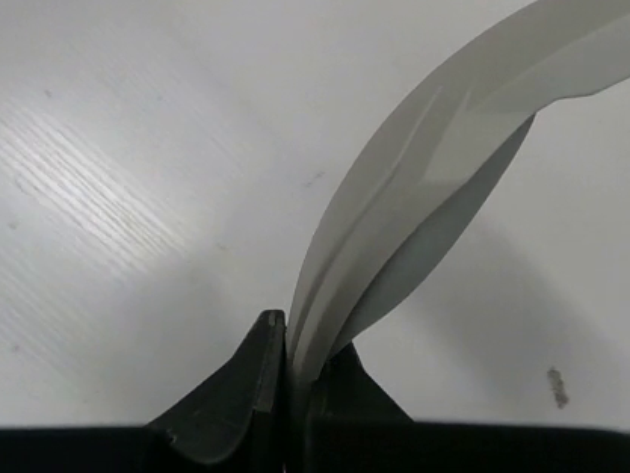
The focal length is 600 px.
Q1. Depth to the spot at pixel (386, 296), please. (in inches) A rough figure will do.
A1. 4

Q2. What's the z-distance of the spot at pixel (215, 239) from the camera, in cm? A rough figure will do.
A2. 38

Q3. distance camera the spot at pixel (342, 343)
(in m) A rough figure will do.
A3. 0.11

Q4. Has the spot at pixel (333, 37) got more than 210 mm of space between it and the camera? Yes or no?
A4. yes

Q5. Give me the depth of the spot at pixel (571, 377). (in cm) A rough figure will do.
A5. 44

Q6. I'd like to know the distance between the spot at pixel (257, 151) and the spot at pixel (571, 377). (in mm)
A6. 285

